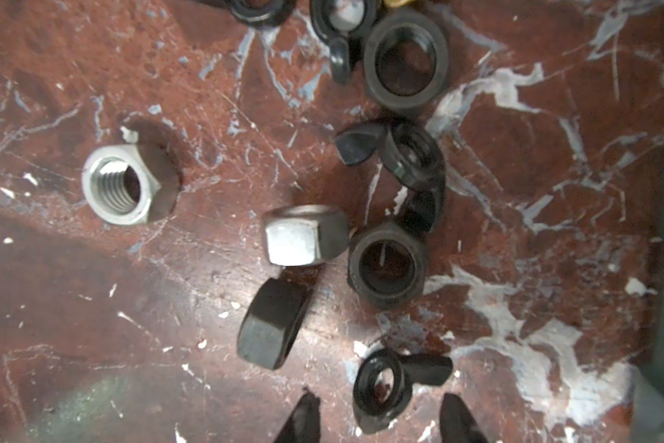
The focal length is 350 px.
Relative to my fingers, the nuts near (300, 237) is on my left.
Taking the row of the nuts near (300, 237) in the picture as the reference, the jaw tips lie below it.
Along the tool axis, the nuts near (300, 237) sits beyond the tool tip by 19 mm.
